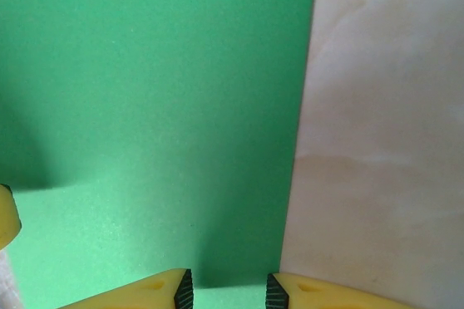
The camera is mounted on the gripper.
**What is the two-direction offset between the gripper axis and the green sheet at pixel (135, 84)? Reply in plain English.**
Move 1.0 inches left and 2.1 inches up to align with the green sheet.

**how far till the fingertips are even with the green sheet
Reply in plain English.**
0.8 inches forward.

